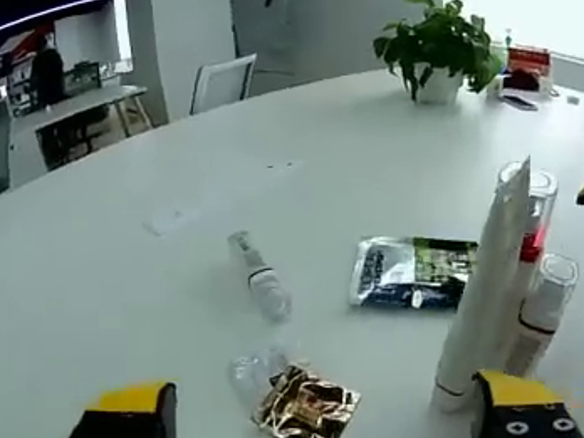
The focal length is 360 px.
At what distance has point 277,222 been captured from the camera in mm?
470

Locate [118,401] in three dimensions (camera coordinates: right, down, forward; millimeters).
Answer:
(-52, 53, 85)

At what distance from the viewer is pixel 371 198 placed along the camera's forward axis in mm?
499

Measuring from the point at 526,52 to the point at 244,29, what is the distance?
2.805 metres

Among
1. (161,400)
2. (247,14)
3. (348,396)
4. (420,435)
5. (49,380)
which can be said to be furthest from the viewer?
(247,14)

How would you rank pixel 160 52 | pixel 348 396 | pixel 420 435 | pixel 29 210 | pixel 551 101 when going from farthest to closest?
pixel 160 52
pixel 551 101
pixel 29 210
pixel 348 396
pixel 420 435

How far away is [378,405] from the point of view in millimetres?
234

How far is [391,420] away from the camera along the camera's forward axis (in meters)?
0.221

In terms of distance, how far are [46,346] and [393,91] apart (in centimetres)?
119.3

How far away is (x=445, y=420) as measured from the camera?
211mm

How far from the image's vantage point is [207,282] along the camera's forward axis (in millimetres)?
380

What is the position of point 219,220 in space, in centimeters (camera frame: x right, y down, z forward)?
(-10.2, 0.2, 49.0)

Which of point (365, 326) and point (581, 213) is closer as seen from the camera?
point (365, 326)

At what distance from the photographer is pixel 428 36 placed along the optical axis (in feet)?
2.699

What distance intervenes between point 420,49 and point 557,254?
726mm

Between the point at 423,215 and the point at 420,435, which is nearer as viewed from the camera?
the point at 420,435

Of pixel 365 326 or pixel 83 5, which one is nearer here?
pixel 365 326

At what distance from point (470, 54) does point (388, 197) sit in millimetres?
608

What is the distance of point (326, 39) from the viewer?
2.742m

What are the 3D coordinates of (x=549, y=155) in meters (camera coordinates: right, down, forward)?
(0.535, -0.135, 0.591)

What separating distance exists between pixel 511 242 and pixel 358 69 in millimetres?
2860

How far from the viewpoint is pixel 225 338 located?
0.310m

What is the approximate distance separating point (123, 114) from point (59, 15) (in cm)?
347.3
